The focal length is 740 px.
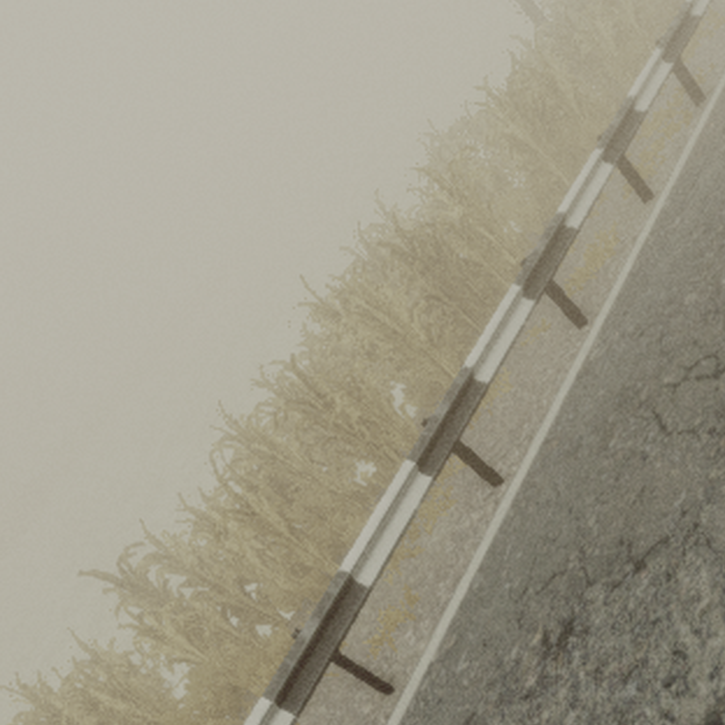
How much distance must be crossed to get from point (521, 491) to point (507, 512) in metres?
0.21

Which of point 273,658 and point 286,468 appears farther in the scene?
point 286,468

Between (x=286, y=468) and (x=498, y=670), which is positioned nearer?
(x=498, y=670)

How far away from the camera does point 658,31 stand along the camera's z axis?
42.9ft

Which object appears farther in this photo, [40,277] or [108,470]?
[40,277]

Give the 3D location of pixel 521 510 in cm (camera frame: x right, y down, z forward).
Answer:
(124, 115, 556)

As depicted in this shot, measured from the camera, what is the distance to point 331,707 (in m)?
6.11

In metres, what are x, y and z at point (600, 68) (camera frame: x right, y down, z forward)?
(3.84, -4.58, 12.06)

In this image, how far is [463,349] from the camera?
29.0ft

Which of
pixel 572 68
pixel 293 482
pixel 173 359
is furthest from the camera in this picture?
pixel 173 359

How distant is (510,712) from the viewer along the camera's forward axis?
400cm

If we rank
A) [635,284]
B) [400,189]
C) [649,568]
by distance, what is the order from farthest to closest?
[400,189], [635,284], [649,568]

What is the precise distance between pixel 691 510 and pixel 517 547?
1586 mm

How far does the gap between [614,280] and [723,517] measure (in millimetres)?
4235

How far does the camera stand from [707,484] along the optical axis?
3962 millimetres

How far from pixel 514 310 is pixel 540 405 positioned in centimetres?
94

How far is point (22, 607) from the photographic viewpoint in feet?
103

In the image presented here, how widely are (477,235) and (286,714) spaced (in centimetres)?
623

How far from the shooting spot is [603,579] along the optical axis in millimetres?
4140

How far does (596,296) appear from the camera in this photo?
766cm
